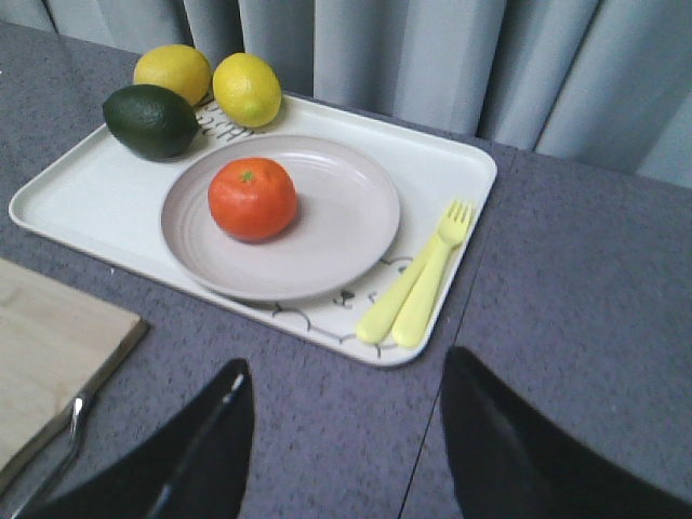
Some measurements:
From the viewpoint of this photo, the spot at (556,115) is 516 millimeters away.
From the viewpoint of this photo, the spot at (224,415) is 88 millimeters away.
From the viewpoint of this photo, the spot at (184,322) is 396 millimeters away.
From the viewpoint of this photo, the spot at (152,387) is 362 millimeters away.
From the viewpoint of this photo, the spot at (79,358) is 357 millimeters away.
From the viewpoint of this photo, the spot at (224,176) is 420 millimeters away.
